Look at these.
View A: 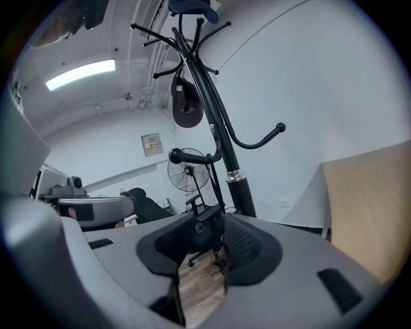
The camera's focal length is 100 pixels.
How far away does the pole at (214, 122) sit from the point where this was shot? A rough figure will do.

Looks like 21 cm.

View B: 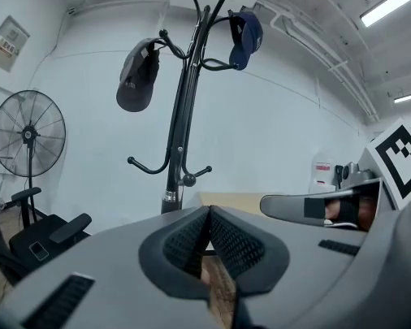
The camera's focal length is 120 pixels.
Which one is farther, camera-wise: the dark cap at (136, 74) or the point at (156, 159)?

Farther: the point at (156, 159)

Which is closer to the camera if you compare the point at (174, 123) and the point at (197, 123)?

That's the point at (174, 123).

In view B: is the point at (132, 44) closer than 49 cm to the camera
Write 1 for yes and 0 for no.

0

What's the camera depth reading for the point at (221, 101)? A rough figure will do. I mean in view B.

I'd estimate 121 cm.

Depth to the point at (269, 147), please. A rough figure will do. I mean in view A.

90 cm, roughly.

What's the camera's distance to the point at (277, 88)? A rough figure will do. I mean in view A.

Close to 63 cm.

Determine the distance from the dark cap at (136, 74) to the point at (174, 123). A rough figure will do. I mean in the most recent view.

About 28 cm.

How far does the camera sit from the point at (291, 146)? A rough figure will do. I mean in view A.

Roughly 72 cm from the viewpoint.

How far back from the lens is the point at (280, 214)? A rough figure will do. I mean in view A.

About 95 cm from the camera.

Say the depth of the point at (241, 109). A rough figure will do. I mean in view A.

The point at (241, 109) sits about 102 cm away.

